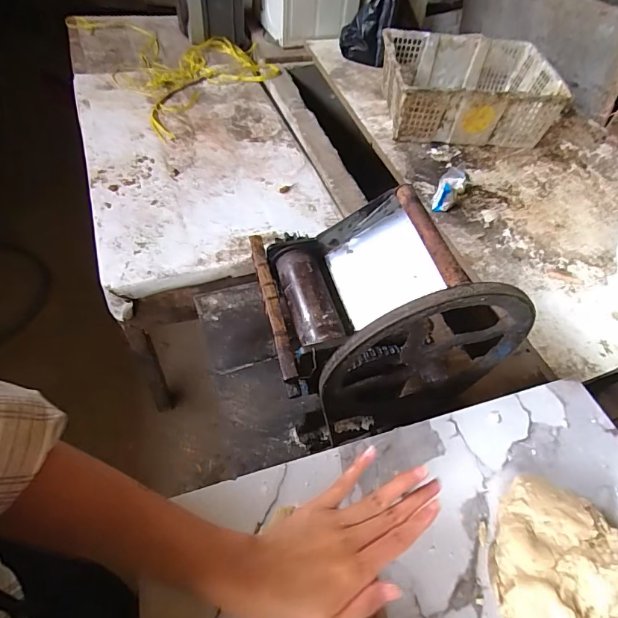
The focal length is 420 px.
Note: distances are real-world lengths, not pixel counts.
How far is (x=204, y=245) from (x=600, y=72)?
4.482 feet

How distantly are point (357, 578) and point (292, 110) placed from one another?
123.4 centimetres

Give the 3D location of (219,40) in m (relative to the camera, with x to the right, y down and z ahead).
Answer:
(-0.313, -0.946, 1.448)

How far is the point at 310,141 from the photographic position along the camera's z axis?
117.2 cm

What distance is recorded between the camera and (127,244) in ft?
2.96

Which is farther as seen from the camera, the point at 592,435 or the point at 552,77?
the point at 552,77

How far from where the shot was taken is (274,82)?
139.4 centimetres

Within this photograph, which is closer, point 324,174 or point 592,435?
point 592,435

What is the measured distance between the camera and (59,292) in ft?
5.08

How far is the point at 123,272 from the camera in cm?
85.2

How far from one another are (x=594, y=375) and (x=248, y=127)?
105.6cm

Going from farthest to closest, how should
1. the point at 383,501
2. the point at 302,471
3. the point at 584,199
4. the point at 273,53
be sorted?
1. the point at 273,53
2. the point at 584,199
3. the point at 302,471
4. the point at 383,501

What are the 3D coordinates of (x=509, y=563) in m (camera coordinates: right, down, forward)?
(0.161, 0.204, 0.336)

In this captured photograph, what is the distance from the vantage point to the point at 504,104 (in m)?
1.06

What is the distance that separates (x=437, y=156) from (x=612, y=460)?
911 millimetres

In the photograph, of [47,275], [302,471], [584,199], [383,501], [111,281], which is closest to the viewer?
[383,501]

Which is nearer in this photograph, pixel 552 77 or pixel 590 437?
pixel 590 437

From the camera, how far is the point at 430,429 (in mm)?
444

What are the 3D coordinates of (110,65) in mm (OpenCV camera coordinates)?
(-638, -784, 1341)

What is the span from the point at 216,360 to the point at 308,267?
11.11 inches

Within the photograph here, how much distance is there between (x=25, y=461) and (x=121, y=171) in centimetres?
90.5

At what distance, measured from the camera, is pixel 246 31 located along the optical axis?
5.407 ft

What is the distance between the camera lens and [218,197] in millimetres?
1013
